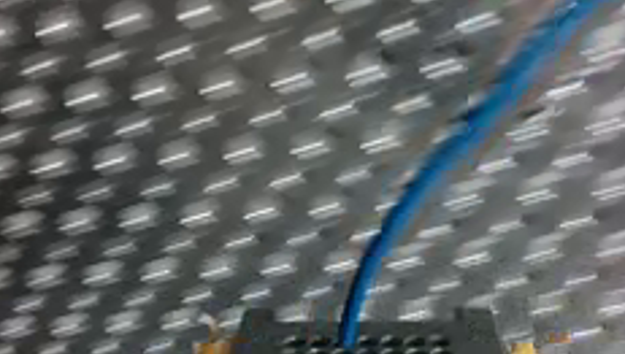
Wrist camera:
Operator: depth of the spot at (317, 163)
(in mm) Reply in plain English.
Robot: The image puts the spot at (317, 163) at a depth of 233 millimeters.
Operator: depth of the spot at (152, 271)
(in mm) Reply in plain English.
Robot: The image puts the spot at (152, 271) at a depth of 262 millimeters.
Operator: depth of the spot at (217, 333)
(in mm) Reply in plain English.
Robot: The image puts the spot at (217, 333) at a depth of 270 millimeters.
